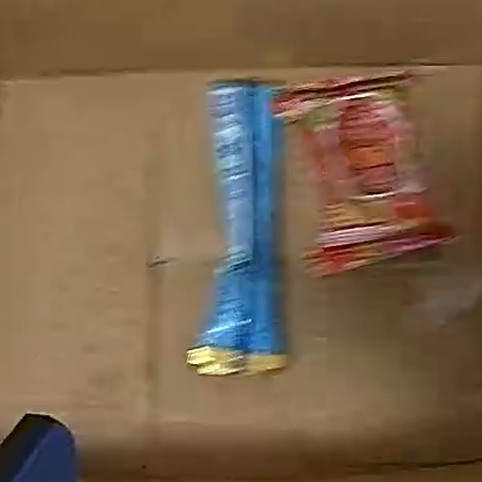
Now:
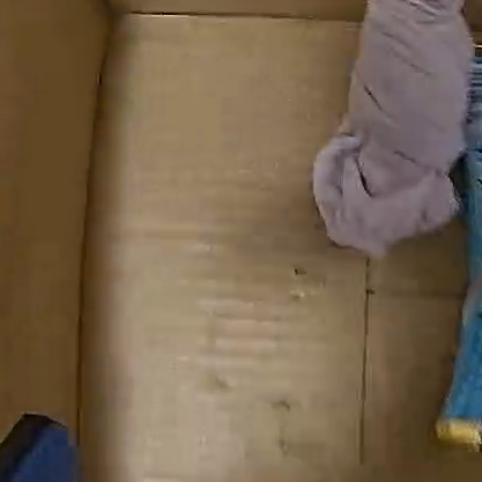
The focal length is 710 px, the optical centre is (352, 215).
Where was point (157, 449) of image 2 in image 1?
[7, 388]
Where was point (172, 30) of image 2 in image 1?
[24, 91]
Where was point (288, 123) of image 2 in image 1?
[97, 148]
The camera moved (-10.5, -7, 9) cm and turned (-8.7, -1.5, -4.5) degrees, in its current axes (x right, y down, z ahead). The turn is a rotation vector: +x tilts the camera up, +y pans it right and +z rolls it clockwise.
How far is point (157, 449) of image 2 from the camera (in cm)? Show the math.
Match in image 1: (7, 388)
Lens distortion: too large to triangulate
Estimated depth ~ 27.2 cm
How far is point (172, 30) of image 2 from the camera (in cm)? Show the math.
Match in image 1: (24, 91)
Lens distortion: too large to triangulate
Estimated depth ~ 29.2 cm
